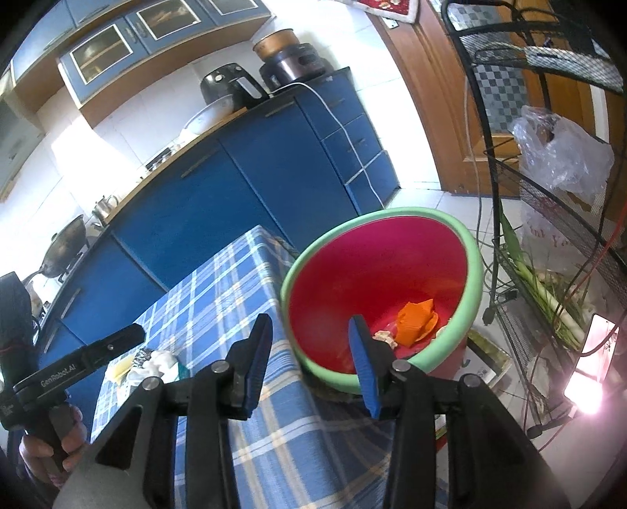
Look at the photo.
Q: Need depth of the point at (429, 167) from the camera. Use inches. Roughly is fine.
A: 44
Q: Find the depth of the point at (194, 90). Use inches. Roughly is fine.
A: 38
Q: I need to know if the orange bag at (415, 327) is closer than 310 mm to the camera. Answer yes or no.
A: no
